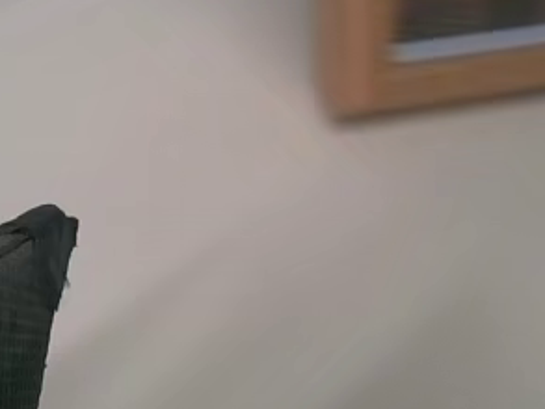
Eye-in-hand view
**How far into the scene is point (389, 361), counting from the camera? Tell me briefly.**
16.2 cm, roughly.

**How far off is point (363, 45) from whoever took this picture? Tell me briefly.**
20.8 cm, roughly.

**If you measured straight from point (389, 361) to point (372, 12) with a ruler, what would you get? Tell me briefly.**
About 9.8 cm, straight-line.

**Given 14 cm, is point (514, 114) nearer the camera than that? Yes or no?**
no

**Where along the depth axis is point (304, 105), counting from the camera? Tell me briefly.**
About 21.8 cm.

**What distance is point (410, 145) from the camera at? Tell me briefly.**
It's roughly 21.3 cm from the lens.

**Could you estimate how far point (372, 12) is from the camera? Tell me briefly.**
Its depth is about 20.5 cm.

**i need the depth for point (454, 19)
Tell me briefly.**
Approximately 21.5 cm.

